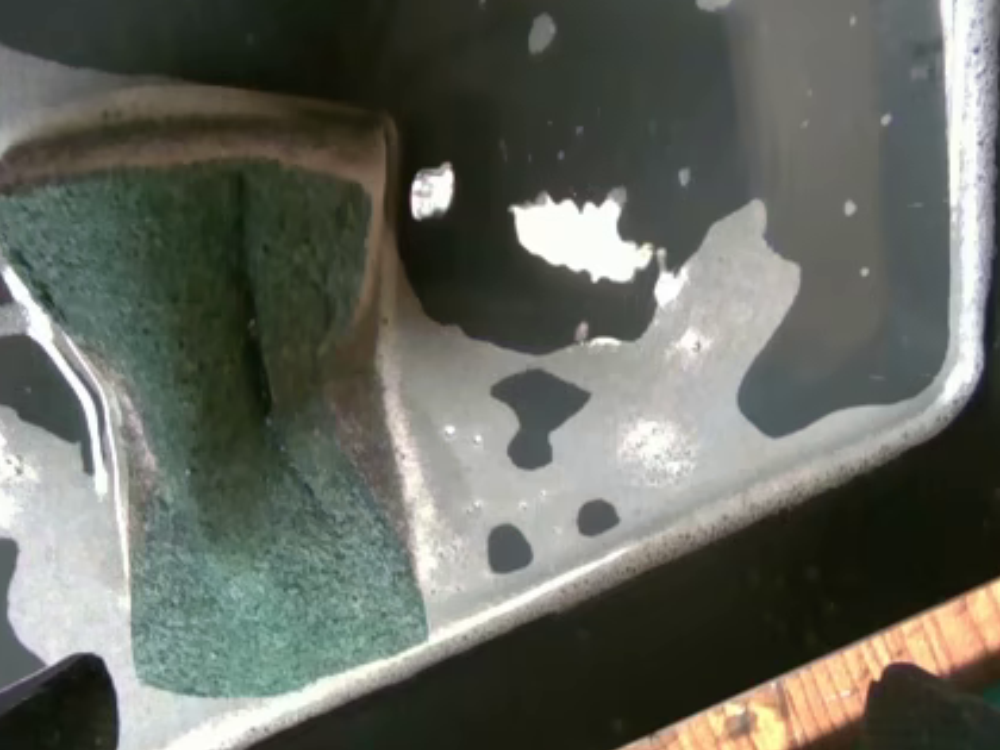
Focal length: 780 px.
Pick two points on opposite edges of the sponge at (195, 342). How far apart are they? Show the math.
Physical size ≈ 9.7 cm
Edge pixels: (178, 89), (220, 692)
Size in pixels = √((220 − 178)² + (692 − 89)²) = 604 px
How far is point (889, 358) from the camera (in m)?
0.167
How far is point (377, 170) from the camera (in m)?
0.105
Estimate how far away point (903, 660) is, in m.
0.239
